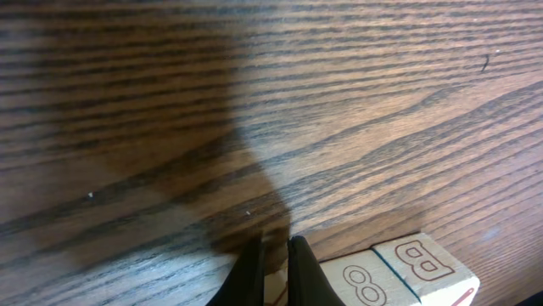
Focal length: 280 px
deeper object, pixel (142,214) vs the blocks at (399,272): the blocks at (399,272)
pixel (298,170) depth estimate: 90 mm
distance camera to pixel (420,269): 110 mm
